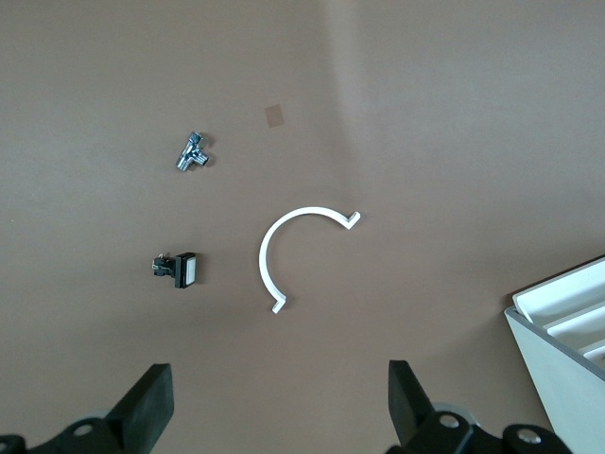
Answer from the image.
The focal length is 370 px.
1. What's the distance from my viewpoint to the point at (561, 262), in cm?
56.3 cm
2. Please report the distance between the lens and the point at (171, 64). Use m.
0.533 m
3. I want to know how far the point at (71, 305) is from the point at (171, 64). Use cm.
41.3 cm
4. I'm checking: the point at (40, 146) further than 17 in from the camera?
yes
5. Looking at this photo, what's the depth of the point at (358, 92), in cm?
53.4 cm
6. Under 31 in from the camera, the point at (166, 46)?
yes
